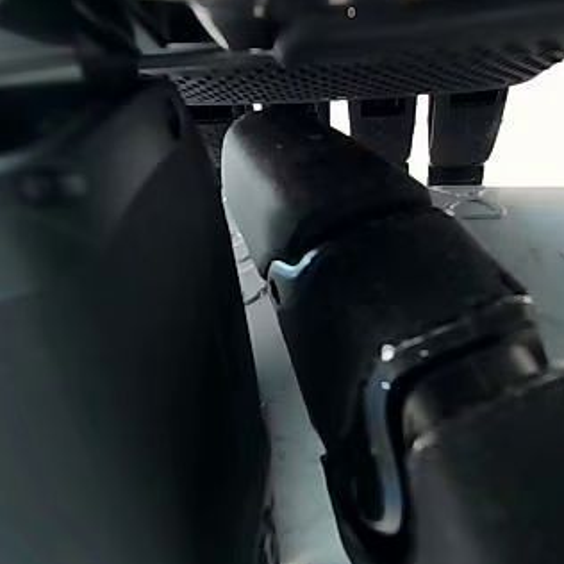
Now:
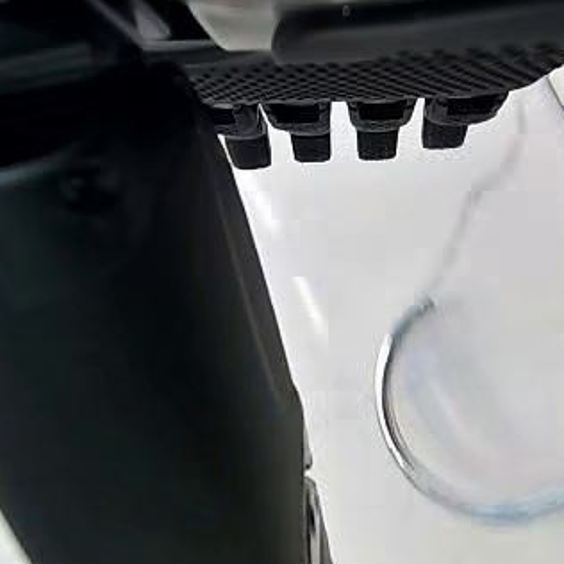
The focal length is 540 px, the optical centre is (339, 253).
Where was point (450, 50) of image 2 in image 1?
on the gripper
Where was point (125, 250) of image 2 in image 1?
on the gripper
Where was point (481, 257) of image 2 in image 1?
out of view
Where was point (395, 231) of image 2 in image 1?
hidden
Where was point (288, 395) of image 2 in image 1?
on the gripper
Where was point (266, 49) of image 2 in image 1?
on the gripper
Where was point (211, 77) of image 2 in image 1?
on the gripper
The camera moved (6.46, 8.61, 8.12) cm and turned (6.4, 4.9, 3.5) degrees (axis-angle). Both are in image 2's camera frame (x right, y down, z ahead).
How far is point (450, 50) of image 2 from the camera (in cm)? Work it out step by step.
In image 1: it moves with the camera, so can't triangulate
Estimated depth ≈ 6.6 cm
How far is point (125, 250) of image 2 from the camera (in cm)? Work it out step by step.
In image 1: it moves with the camera, so can't triangulate
Estimated depth ≈ 5.2 cm
